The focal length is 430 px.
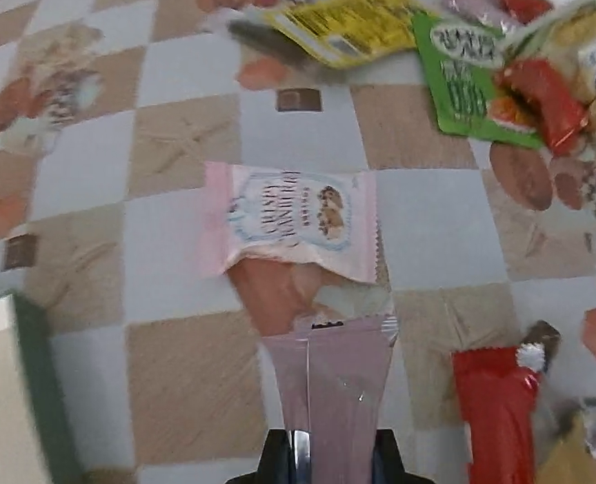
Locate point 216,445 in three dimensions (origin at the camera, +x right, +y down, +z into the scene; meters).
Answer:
(-0.037, 0.086, 0.166)

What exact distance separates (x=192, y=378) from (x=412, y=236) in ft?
0.41

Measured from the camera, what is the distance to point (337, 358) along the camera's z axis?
105 mm

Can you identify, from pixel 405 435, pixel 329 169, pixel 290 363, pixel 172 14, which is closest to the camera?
pixel 290 363

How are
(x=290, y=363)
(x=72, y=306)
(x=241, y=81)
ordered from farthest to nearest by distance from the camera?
(x=241, y=81) → (x=72, y=306) → (x=290, y=363)

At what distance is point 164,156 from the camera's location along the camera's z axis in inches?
8.84

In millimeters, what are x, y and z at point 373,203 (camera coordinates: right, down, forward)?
(37, -20, 208)

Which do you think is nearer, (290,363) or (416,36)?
(290,363)

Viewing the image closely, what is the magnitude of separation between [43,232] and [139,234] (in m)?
0.06

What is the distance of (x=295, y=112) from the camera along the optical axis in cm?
23.6

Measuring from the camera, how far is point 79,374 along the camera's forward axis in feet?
0.58

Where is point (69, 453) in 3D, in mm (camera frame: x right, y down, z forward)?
(-107, 89, 155)

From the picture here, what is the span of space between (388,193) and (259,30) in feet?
0.48

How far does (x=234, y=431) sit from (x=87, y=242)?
123mm

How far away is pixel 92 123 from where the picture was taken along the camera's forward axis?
0.776 feet

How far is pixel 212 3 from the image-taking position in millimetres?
285

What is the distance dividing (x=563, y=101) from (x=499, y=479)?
22.7 centimetres

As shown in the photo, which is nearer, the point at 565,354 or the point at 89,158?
the point at 565,354

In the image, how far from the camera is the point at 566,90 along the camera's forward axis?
8.91 inches

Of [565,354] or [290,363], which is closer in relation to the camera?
[290,363]

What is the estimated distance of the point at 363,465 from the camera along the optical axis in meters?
0.09

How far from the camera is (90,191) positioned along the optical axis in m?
0.22

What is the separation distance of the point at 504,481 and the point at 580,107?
23.6 cm
